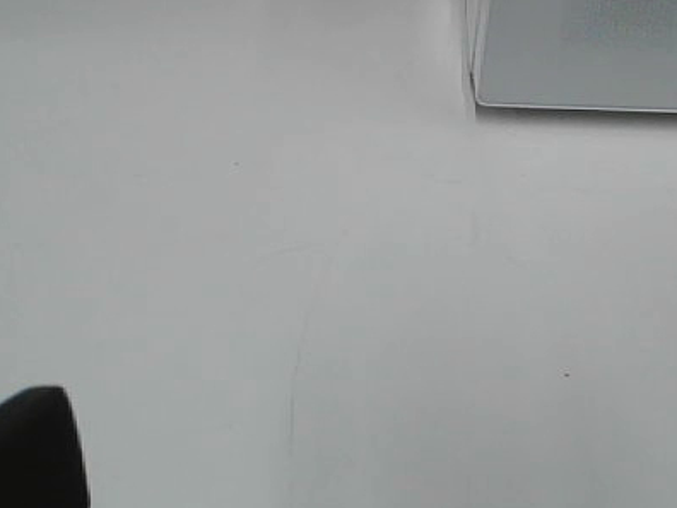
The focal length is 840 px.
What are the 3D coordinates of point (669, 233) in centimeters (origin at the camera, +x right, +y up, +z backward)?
(19.0, 1.2, -47.1)

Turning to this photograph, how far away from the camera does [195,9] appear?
2.035 ft

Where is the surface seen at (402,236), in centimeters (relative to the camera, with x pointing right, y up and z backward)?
(3.6, 1.0, -47.5)

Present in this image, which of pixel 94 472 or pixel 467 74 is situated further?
pixel 467 74

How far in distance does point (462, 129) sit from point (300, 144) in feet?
0.339

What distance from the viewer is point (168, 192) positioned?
19.74 inches

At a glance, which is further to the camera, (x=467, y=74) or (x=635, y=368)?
(x=467, y=74)

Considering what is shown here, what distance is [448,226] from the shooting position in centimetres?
47.9

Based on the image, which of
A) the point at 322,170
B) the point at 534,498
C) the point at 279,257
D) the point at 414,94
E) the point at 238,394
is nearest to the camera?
the point at 534,498

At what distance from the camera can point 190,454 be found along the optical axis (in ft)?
1.288

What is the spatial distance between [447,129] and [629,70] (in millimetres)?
117

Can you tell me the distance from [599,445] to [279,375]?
0.515ft

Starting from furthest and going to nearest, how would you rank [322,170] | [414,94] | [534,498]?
[414,94] > [322,170] > [534,498]

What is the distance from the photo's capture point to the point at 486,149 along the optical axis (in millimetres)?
519

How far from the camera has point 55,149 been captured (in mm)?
527

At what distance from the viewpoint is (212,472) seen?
1.266 ft

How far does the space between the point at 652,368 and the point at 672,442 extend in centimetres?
4.1

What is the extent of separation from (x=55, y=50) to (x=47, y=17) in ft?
0.126

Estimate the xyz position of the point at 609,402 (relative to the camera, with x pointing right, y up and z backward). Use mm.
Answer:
(132, -73, -401)

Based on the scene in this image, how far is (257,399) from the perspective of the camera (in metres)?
0.410

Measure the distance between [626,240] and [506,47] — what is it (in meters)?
0.132

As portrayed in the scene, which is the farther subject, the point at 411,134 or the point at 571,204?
the point at 411,134

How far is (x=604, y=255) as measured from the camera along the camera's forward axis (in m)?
0.462
